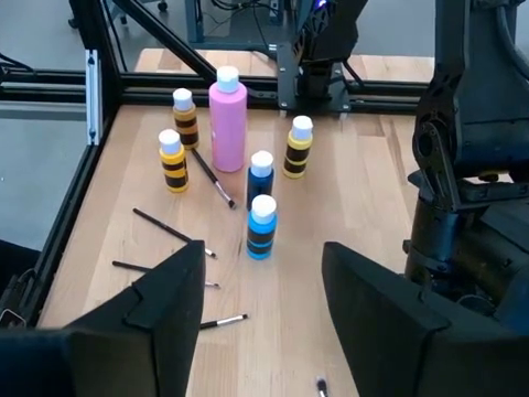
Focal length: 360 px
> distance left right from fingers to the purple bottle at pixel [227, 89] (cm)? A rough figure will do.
My estimate is 2 cm left.
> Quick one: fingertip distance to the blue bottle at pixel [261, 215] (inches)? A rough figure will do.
About 11 in.
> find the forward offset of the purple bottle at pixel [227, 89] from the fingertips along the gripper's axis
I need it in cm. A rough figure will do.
The purple bottle at pixel [227, 89]: 38 cm.
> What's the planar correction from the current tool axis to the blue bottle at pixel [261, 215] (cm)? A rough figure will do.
You'd move 2 cm right and 11 cm down.
